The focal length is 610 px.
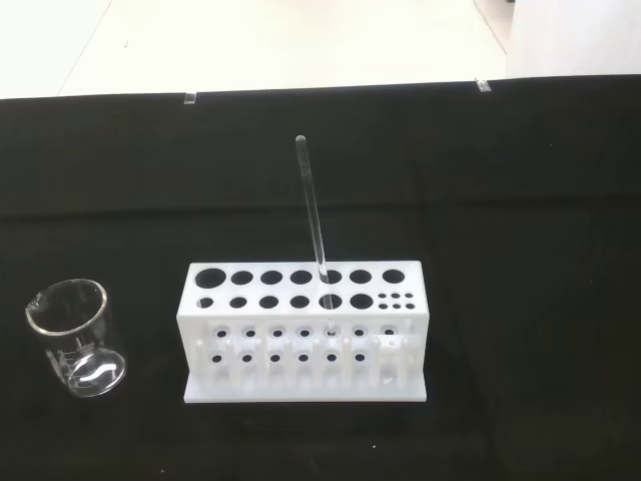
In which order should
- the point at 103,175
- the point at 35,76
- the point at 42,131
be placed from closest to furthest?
1. the point at 103,175
2. the point at 42,131
3. the point at 35,76

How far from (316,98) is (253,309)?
0.57 m

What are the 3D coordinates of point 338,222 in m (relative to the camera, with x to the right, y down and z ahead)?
(0.019, -0.024, 0.787)

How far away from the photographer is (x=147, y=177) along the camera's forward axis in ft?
2.84

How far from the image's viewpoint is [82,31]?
2.79 meters

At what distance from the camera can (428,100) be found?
3.365 ft

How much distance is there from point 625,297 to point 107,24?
2.79 meters

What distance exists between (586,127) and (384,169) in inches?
13.21

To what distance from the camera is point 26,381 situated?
609 mm

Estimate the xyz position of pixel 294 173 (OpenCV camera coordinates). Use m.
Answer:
(-0.041, -0.096, 0.870)

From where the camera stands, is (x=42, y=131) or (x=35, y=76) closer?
(x=42, y=131)

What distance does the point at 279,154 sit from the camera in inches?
35.67

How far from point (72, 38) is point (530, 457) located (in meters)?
2.76

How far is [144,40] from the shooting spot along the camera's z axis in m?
2.74

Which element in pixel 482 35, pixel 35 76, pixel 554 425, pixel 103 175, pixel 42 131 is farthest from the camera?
pixel 482 35

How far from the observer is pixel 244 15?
2.92 m

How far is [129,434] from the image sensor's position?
1.845ft

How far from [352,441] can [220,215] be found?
364 mm

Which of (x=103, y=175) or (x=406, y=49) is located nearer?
(x=103, y=175)

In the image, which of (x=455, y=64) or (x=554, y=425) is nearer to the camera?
(x=554, y=425)

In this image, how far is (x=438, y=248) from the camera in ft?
2.46

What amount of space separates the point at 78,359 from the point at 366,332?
26.4 centimetres

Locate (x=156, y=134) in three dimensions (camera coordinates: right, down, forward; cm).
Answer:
(-25.9, -16.6, 95.4)
